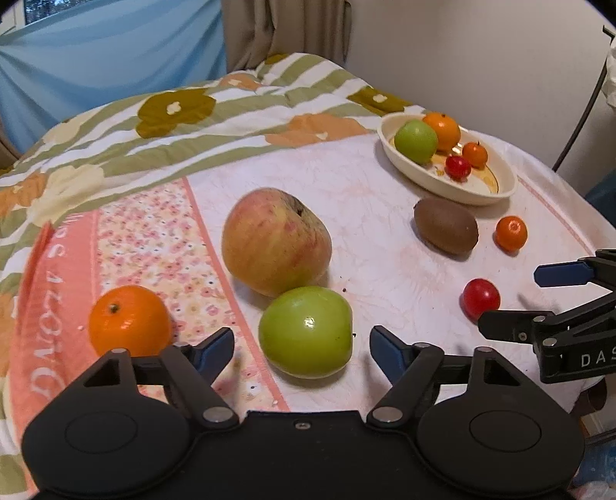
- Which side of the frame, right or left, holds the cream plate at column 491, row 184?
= right
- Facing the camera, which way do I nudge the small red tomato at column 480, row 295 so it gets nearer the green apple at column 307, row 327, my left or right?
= right
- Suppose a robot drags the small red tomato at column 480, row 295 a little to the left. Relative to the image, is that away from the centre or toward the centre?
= toward the centre
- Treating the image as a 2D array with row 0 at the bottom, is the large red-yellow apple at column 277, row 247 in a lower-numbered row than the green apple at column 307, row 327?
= no
